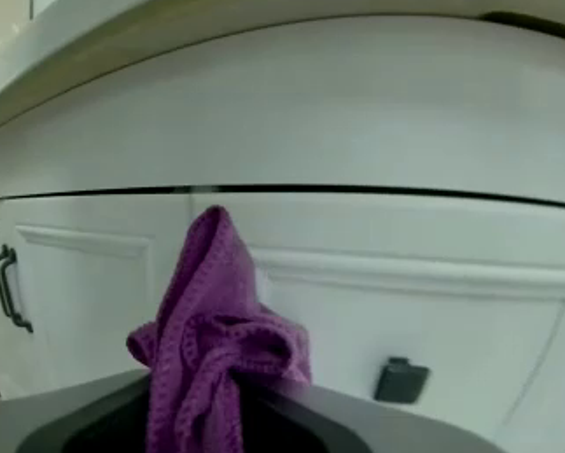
Looking at this photo, what's the depth of the point at column 280, row 53, in mm? Just the number.
138
For this image, determine the depth of the point at column 37, row 319. Measure in mm. Just the number.
236
Please identify which of the point at column 21, row 209 and the point at column 424, row 383 is nearest the camera.
point at column 424, row 383
What's the depth to the point at column 65, row 207, in mm? Just the number.
190
Depth of the point at column 259, row 259 from the viewer, in mm? Just the number.
159
From this vantage point, how far off is the point at column 336, row 243, in mm? Just the number.
148
